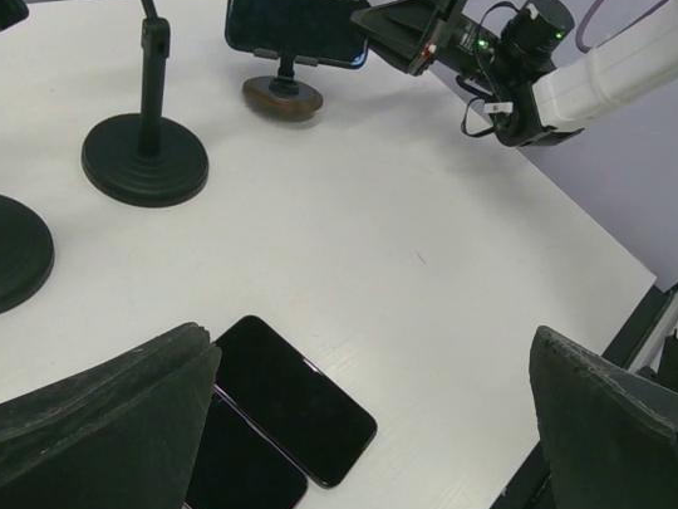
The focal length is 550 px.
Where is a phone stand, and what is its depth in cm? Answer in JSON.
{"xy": [278, 96], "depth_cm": 62.2}
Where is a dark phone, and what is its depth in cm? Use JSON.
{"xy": [247, 485], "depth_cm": 38.3}
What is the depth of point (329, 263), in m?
0.538
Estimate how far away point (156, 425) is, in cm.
11.1
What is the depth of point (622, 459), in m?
0.087
